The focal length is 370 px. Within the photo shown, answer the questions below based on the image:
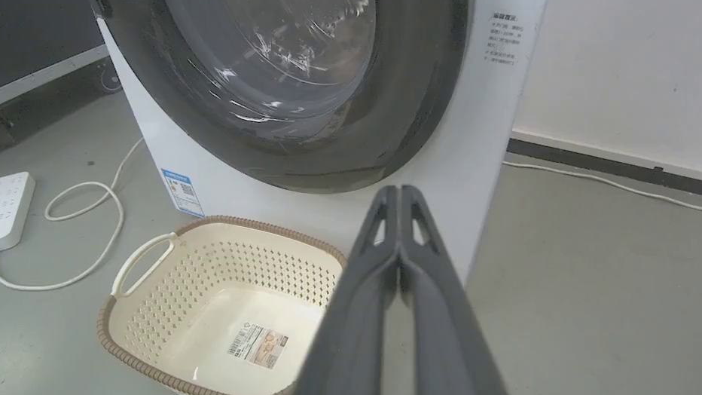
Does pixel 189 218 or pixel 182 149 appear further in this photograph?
pixel 189 218

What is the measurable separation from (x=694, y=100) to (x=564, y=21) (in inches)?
13.44

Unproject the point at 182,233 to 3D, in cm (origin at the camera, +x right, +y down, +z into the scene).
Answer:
(-26.3, 5.5, 60.9)

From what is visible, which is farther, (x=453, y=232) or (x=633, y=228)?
(x=633, y=228)

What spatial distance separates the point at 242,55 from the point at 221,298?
416mm

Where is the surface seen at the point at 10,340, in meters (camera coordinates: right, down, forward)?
(-0.564, 0.237, 0.654)

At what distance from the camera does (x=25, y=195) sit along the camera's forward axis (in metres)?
0.90

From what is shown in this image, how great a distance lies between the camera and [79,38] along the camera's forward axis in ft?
3.70

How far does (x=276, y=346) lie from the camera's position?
24.22 inches

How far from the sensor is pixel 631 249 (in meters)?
0.72

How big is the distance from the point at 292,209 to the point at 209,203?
0.20m

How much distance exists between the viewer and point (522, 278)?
693 mm

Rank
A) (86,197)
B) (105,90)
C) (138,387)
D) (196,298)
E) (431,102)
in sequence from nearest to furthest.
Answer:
(431,102)
(138,387)
(196,298)
(86,197)
(105,90)

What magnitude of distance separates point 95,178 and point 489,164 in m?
0.97

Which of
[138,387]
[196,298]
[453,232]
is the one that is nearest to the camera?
[453,232]

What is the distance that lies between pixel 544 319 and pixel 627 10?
2.117ft

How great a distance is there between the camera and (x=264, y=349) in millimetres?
613

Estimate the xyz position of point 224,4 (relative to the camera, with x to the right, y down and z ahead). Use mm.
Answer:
(-169, -256, 492)

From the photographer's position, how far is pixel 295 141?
487mm

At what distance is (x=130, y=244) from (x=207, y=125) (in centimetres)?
40.0

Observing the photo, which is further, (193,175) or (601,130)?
(601,130)

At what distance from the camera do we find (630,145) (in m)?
0.83

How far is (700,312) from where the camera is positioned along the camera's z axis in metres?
0.61
